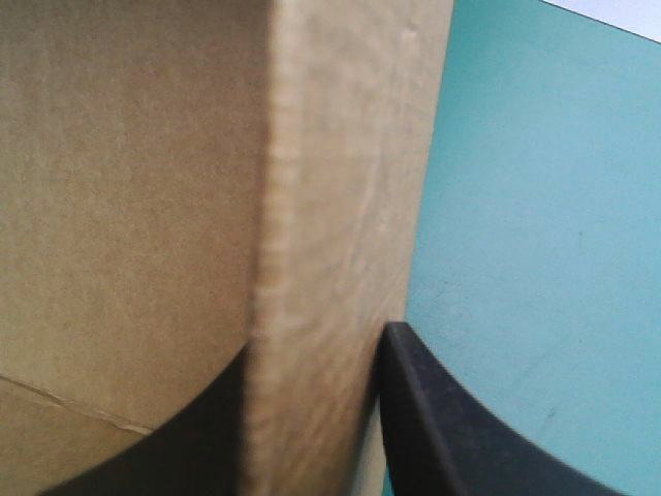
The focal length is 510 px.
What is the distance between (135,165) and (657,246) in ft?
1.364

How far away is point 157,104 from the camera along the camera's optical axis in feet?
0.523

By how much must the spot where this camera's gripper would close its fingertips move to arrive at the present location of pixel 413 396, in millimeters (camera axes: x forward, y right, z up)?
(-35, 13, 3)

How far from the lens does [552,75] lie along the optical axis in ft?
1.608

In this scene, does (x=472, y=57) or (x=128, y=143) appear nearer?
(x=128, y=143)

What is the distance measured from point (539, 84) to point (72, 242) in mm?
447

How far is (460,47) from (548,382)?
1.062ft

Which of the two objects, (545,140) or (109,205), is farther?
(545,140)

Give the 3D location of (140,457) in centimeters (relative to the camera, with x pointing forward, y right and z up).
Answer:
(6.7, -2.4, -3.0)

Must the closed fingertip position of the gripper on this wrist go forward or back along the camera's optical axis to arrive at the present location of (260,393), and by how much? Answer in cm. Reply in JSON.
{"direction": "back", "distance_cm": 5.2}

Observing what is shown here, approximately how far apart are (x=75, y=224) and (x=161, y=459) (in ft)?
0.417

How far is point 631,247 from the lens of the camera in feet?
1.377

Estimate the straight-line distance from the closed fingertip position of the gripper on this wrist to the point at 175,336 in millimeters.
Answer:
73

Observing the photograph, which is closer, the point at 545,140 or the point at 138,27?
the point at 138,27

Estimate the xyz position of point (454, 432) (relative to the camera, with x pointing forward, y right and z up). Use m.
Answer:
(0.076, 0.018, -0.031)

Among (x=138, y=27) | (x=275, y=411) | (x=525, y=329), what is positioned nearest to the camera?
(x=275, y=411)

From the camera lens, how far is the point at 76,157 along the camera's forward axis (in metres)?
0.167

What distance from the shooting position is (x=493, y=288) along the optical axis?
0.418 metres

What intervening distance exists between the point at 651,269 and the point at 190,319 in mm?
387

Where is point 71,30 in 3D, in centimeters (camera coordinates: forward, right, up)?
(15.9, -8.0, 6.0)

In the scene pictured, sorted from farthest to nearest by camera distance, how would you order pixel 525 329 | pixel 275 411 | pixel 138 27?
pixel 525 329, pixel 138 27, pixel 275 411

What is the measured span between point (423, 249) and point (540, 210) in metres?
0.106

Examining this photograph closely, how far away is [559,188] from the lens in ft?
1.464

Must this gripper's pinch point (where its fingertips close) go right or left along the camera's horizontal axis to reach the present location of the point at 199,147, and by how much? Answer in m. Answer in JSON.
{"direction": "left", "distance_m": 0.042}

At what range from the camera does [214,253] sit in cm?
16.5

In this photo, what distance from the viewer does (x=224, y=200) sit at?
0.161 metres

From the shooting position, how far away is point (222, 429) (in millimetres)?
75
